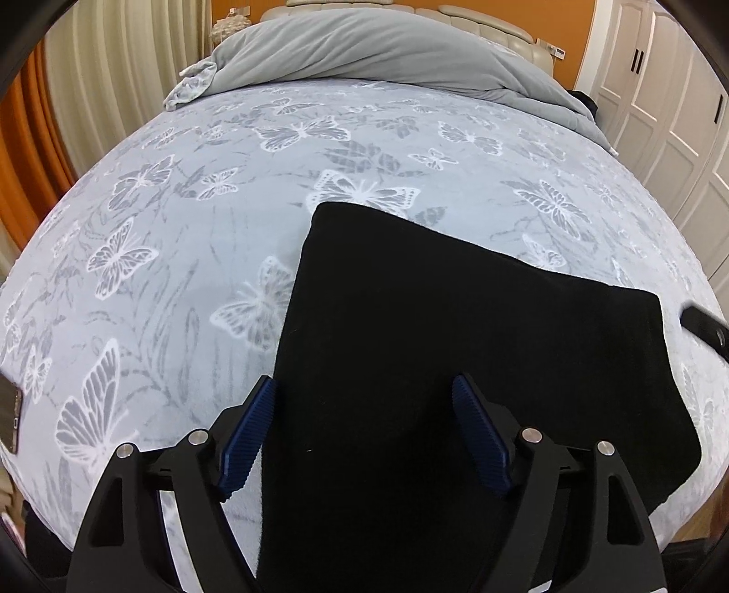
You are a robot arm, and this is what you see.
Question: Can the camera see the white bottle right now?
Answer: no

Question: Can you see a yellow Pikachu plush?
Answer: no

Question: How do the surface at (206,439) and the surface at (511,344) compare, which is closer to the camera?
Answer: surface at (206,439)

